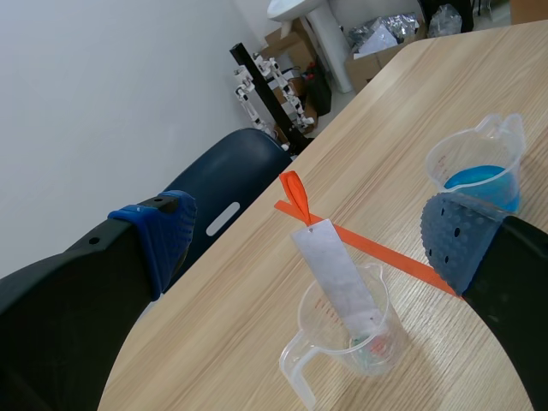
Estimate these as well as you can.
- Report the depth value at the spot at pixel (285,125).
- 219.2 centimeters
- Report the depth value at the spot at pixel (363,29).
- 237.9 centimeters
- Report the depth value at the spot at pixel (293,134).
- 223.5 centimeters
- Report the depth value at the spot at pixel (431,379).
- 31.4 centimeters
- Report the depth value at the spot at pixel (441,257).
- 10.9 centimeters
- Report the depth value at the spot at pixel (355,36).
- 242.2 centimeters
